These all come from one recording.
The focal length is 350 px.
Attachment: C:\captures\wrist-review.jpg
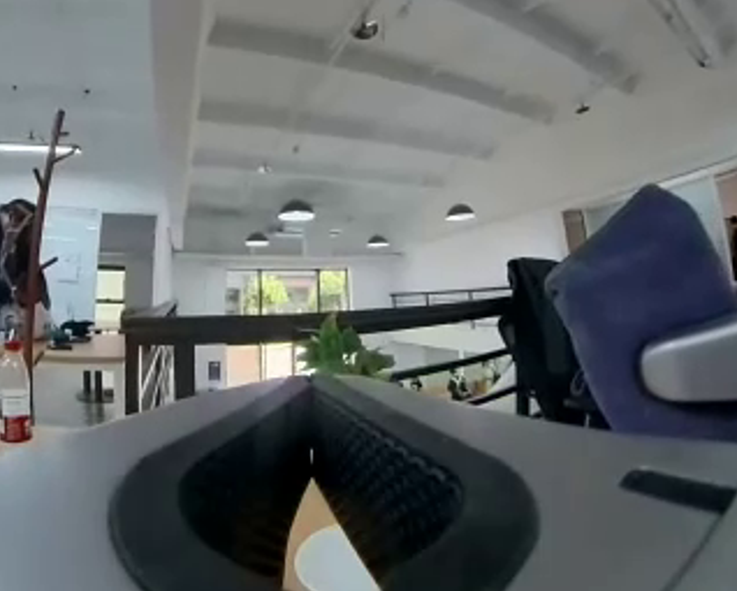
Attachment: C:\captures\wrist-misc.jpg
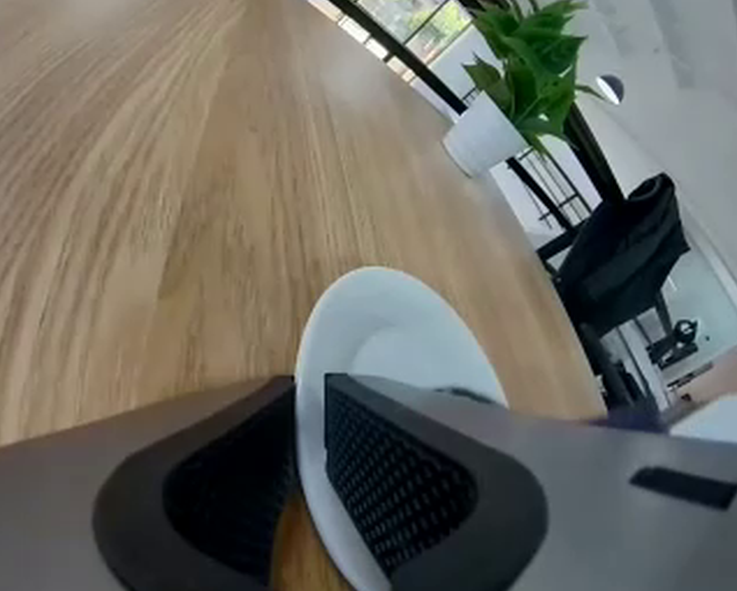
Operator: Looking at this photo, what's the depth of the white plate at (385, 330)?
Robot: 0.5ft
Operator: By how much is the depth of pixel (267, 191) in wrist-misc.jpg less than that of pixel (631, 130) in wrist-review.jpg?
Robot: 14.4ft
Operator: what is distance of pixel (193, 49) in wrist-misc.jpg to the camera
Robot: 0.5ft
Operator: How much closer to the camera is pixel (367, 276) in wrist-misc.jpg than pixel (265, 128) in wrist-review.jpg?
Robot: 13.5ft
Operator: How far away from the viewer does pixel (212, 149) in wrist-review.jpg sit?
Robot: 15.3ft
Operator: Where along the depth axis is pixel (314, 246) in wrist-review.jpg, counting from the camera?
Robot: 21.0ft
